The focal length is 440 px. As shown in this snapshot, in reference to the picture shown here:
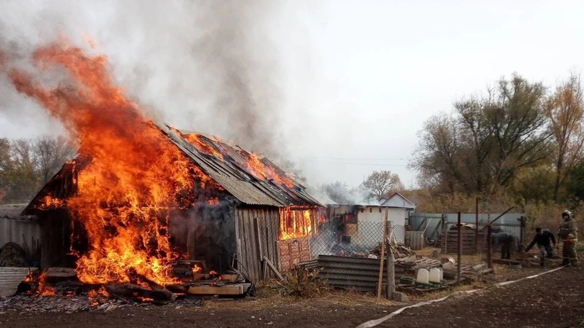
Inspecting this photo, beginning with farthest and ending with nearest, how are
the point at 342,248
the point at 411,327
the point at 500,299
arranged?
1. the point at 342,248
2. the point at 500,299
3. the point at 411,327

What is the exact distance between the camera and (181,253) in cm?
1279

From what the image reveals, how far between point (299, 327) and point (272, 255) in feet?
20.7

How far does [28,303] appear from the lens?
11.0 metres

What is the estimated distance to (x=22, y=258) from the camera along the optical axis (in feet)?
50.2

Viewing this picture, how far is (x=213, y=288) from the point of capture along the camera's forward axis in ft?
36.3

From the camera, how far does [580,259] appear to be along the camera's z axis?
19000mm

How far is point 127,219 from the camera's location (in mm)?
13250

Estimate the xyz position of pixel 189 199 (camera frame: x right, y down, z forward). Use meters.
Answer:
(-2.95, 1.03, 12.72)

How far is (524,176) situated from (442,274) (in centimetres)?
3021

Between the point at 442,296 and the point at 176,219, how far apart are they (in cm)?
750

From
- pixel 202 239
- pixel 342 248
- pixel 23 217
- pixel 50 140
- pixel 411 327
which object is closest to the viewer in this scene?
pixel 411 327

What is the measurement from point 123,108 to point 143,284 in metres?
4.95

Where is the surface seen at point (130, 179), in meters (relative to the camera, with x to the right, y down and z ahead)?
(-4.75, 0.46, 13.06)

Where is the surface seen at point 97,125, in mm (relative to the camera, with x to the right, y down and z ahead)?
(-5497, -1079, 12570)

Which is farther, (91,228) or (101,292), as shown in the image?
(91,228)

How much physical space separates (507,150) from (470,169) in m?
3.43

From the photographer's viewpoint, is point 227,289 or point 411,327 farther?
point 227,289

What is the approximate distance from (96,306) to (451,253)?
16.9 meters

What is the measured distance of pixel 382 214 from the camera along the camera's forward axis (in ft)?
88.1

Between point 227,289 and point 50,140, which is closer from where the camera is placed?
point 227,289

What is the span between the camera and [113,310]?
9.97m

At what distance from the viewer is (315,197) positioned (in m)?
20.8
